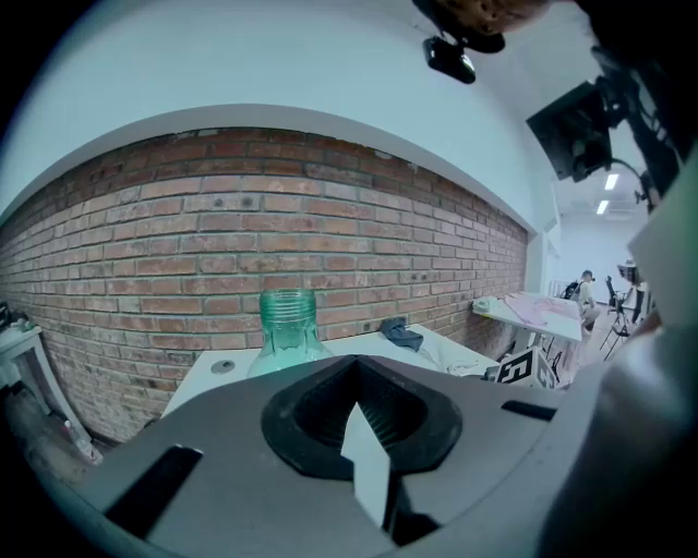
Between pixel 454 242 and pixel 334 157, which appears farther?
pixel 454 242

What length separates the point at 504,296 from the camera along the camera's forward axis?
3.260 feet

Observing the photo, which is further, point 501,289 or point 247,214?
point 501,289

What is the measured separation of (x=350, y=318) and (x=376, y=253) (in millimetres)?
240

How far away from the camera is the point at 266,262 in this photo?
42.4 centimetres

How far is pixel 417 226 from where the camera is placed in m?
0.61

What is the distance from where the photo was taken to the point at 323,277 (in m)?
0.49

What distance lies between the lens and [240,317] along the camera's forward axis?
40.9cm

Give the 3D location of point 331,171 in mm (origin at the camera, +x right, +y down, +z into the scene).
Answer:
(-68, -333, 460)

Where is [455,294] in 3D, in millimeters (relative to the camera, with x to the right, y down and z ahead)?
(521, 88, 754)

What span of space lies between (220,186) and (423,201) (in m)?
0.71

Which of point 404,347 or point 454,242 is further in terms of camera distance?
point 454,242

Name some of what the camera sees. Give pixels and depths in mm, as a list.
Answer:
- bottle (289, 326): 155 mm
- small grey disc (221, 367): 317 mm

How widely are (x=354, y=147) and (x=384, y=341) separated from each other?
667 mm

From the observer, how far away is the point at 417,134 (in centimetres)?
41.2

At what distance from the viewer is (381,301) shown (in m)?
0.58

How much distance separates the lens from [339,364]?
0.309 ft

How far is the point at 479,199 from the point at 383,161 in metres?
0.69
